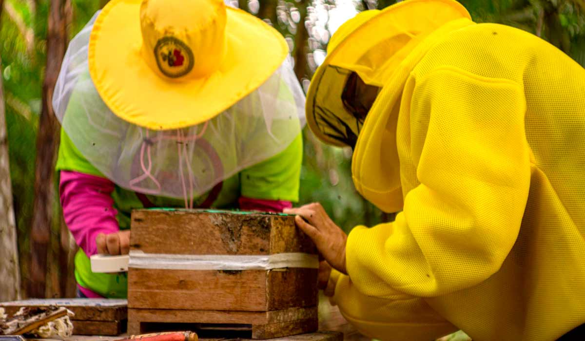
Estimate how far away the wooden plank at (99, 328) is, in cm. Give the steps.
Edge pixels: (73, 327), (126, 327)
True size ~ 7.9 cm
Apparent size = 126 - 73 = 53 px
Focal length ~ 1440 px
Distance from the camera = focal length * true size / apparent size = 1440 * 7.9 / 53 = 214.6 cm
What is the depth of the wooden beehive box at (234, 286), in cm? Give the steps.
Edge pixels: (127, 271), (318, 278)
True size ~ 27.4 cm
Apparent size = sqrt((318 - 127)**2 + (278 - 271)**2) = 191 px
Distance from the camera = focal length * true size / apparent size = 1440 * 27.4 / 191 = 206.6 cm
